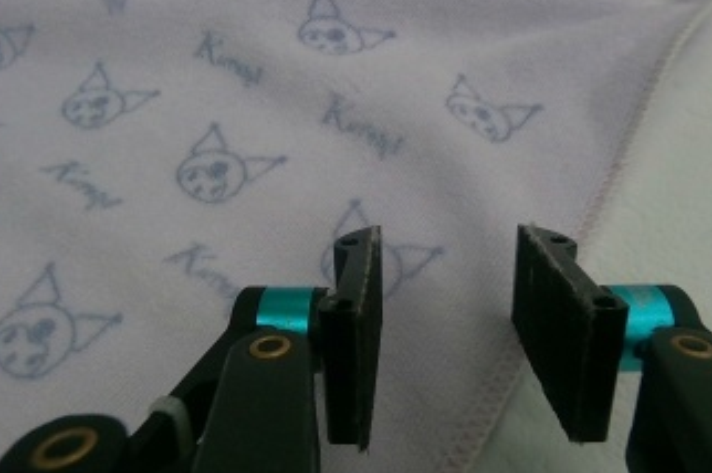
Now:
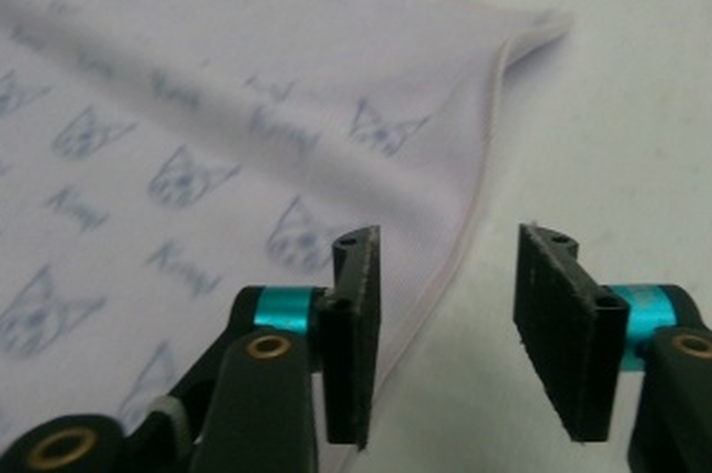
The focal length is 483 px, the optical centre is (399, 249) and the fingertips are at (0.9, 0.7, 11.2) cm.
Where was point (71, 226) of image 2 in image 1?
[84, 210]
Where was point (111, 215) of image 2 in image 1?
[132, 200]
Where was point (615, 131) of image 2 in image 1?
out of view
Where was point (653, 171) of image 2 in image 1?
out of view
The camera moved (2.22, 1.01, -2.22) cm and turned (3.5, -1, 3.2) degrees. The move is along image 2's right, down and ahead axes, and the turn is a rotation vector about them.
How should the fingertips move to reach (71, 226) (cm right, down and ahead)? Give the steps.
Same point in image 1: (84, 210)
Lens distortion: small
With the camera's turn undone = (84, 210) rotated by (-3.5, 1, -3.2) degrees = (96, 257)
Shift in y = 257 - 226 = 31 px
Pixels from centre = 257 - 249 = 8 px
Depth = (focal length * move down - pixels from centre * move ahead) / shift = (483 * 1.01 - 8 * (-2.22)) / 31 = (487.83 - (-17.76)) / 31 = 505.59 / 31 = 16.3 cm
Right of the camera = (x - centre x) * depth / focal length = (71 - 399) * 16.3 / 483 = -11.1 cm
Down from the camera = (y - centre y) * depth / focal length = (226 - 249) * 16.3 / 483 = -0.8 cm
From the fingertips = (right, down, depth) - fingertips = (-11.1, -0.8, 16.3) - (0.9, 0.7, 11.2) = (-12.0, -1.5, 5.1) cm
Between the fingers? no
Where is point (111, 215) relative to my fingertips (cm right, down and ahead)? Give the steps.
Same point in image 1: (132, 200)
Lens distortion: small
With the camera's turn undone = (132, 200) rotated by (-3.5, 1, -3.2) degrees = (142, 244)
Shift in x = 142 - 111 = 31 px
Pixels from centre = 142 - 399 = -257 px
Depth = (focal length * move right - pixels from centre * move ahead) / shift = (483 * 2.22 - (-257) * (-2.22)) / 31 = (1072.26 - 570.54) / 31 = 501.72 / 31 = 16.2 cm
Right of the camera = (x - centre x) * depth / focal length = (111 - 399) * 16.2 / 483 = -9.7 cm
Down from the camera = (y - centre y) * depth / focal length = (215 - 249) * 16.2 / 483 = -1.1 cm
From the fingertips = (right, down, depth) - fingertips = (-9.7, -1.1, 16.2) - (0.9, 0.7, 11.2) = (-10.6, -1.8, 5.0) cm
Between the fingers? no
